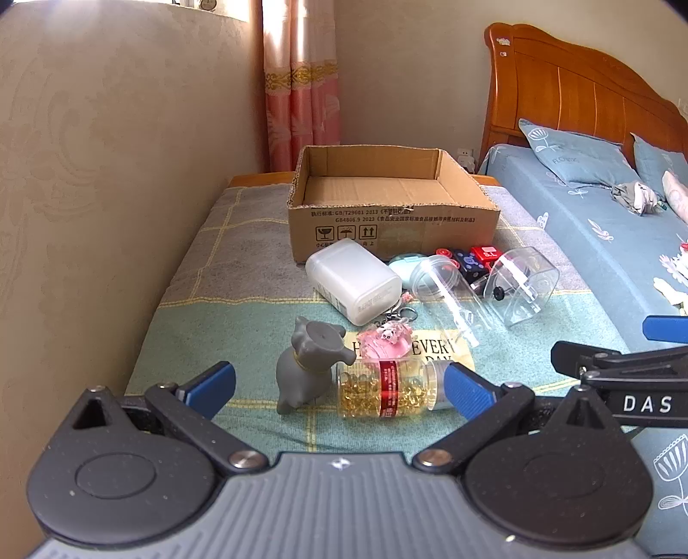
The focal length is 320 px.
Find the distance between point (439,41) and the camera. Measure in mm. It's about 1075 millimeters away.
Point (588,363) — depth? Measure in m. Maybe 0.111 meters.
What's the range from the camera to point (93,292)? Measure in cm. Around 23.7 centimeters.
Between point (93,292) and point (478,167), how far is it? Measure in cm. Estimated: 163.9 centimeters.
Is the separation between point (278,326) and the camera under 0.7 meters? Yep.
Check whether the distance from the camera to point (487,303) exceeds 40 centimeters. Nope.
